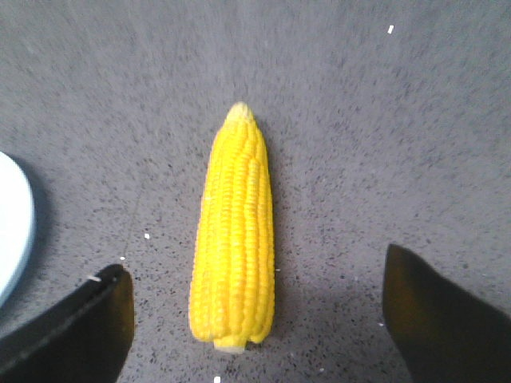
The corn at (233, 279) lies ahead of the gripper tips, along the gripper axis, by 9 cm.
To line up with the corn, the gripper must shift left.
